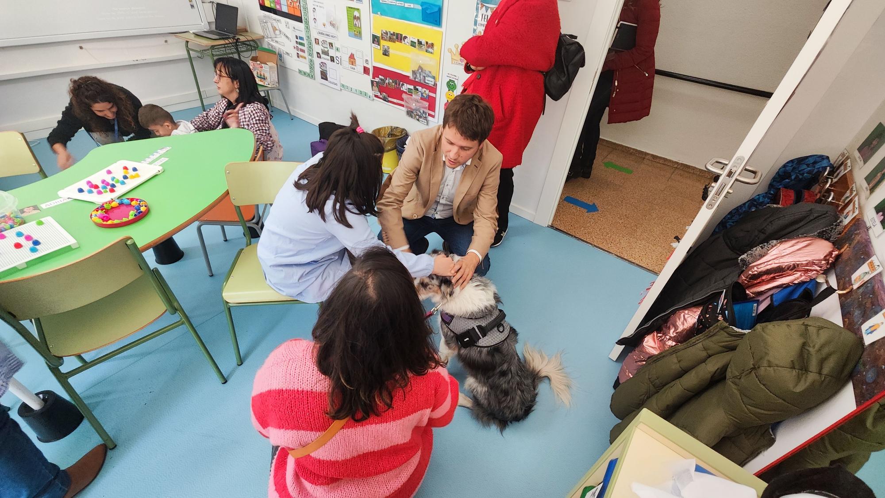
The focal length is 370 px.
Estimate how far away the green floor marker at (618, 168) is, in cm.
387.8
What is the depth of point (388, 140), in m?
3.359
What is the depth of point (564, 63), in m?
2.100
